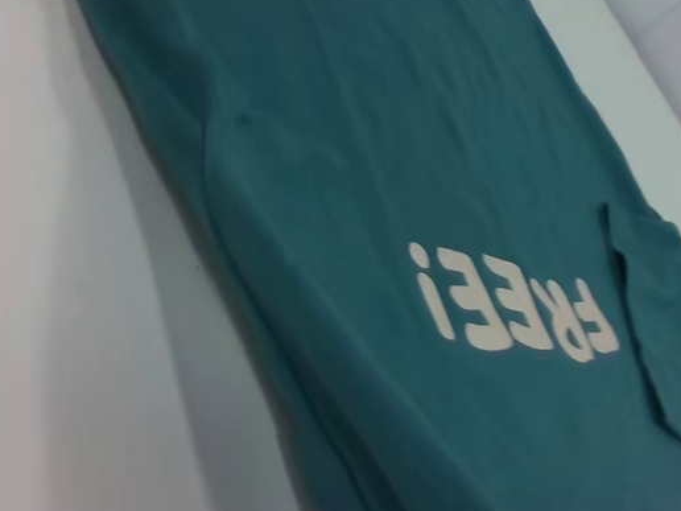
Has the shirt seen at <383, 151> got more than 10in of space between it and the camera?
yes
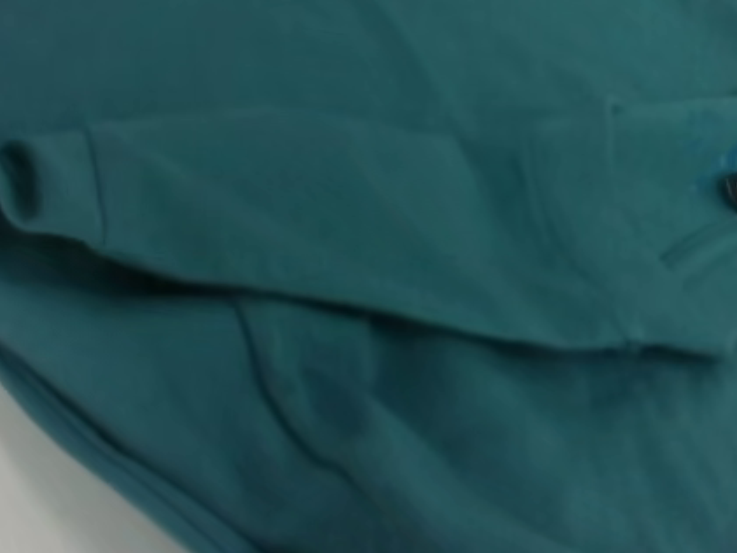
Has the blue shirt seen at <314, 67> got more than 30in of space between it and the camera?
no
